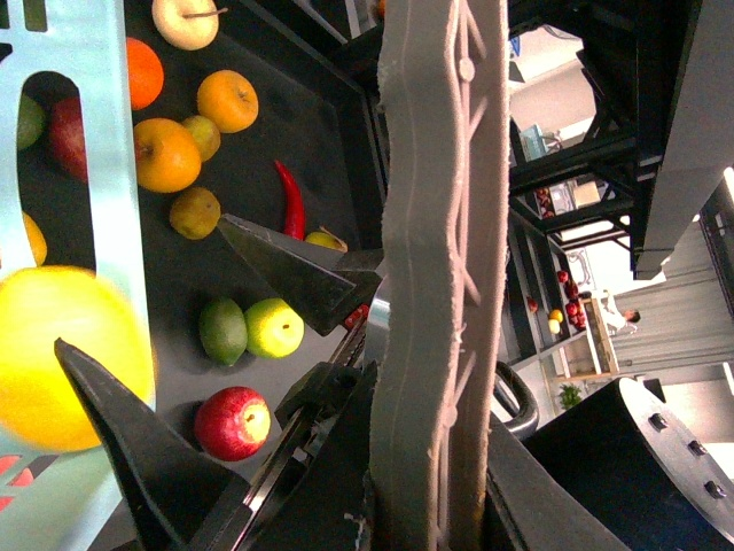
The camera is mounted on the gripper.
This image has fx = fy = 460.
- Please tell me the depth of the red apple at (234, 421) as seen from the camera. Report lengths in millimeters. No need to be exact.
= 487
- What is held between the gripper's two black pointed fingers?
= Nothing appears to be held between the fingers, which are open.
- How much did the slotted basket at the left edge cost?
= I can't tell the basket's price from the photo.
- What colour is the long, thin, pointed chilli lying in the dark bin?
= The chilli is red.
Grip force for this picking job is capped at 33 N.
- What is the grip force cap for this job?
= 33 N
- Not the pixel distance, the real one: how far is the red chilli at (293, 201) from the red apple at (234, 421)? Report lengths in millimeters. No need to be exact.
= 383
